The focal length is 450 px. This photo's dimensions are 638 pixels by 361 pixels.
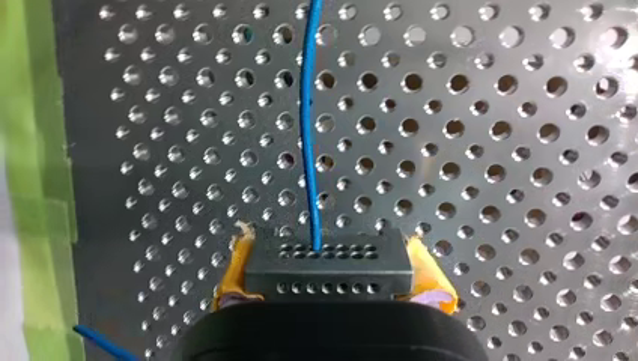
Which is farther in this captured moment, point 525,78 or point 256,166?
point 256,166

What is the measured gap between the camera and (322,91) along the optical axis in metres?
0.214

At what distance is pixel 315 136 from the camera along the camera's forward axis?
0.221 meters

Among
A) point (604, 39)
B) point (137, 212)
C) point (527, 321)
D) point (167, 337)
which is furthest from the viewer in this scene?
point (167, 337)

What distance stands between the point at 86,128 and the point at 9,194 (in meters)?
0.072

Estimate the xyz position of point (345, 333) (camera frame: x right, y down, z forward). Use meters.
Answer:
(0.004, 0.025, 0.082)

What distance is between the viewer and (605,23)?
0.605 feet

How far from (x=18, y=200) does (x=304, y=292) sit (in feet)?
0.755

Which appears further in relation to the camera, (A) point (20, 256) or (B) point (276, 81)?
(A) point (20, 256)

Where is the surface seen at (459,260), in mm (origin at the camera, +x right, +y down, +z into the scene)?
(69, 34, 226)

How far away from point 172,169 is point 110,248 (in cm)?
6.7

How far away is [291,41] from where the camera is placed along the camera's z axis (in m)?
0.211

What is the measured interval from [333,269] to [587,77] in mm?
149

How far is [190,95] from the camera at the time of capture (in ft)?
0.752

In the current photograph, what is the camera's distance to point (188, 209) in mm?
247

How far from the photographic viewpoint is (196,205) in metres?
0.246

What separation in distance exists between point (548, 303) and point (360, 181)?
0.110 m

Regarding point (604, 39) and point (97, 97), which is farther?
point (97, 97)

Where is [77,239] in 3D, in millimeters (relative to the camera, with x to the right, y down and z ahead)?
(-143, 27, 268)

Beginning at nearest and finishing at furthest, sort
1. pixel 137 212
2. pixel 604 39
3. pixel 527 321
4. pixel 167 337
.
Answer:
pixel 604 39 < pixel 527 321 < pixel 137 212 < pixel 167 337

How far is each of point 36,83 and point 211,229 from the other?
12.1 cm

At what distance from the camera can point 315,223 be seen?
0.128 m

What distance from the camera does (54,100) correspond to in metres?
0.243
